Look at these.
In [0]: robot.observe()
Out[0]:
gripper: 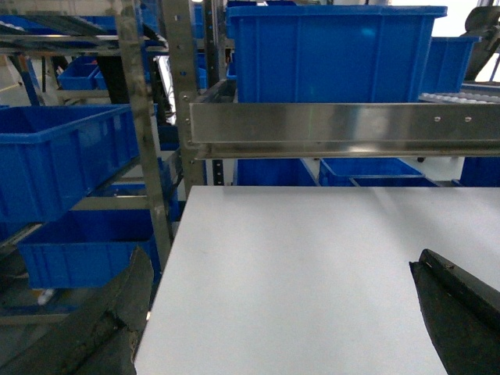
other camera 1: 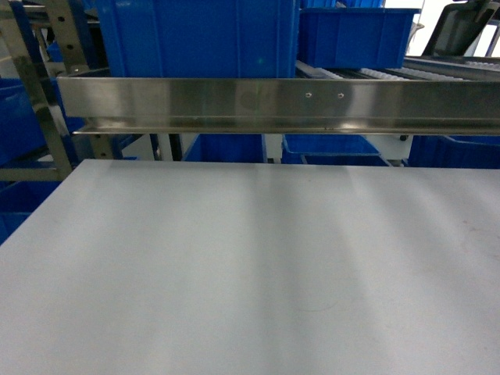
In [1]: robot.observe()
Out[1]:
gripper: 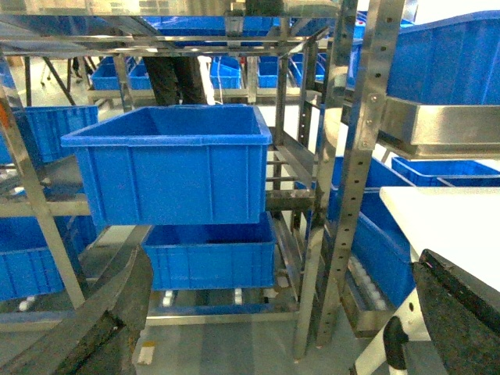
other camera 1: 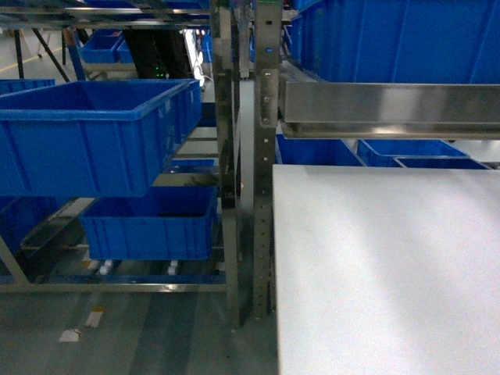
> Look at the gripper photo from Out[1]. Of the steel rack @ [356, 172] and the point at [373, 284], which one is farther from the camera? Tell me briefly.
Looks like the point at [373, 284].
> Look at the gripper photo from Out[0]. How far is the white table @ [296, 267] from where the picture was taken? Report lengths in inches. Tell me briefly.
Estimated at 18.1 inches.
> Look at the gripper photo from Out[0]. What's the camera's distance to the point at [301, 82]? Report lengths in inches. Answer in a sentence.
The depth is 21.5 inches.
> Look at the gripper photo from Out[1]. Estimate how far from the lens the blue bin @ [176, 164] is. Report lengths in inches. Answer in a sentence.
The blue bin @ [176, 164] sits about 21.2 inches away.
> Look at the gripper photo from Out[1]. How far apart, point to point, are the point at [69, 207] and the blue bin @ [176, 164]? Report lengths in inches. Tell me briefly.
About 13.8 inches, straight-line.
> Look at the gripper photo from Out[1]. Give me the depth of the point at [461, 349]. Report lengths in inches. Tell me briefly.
Around 3.0 inches.
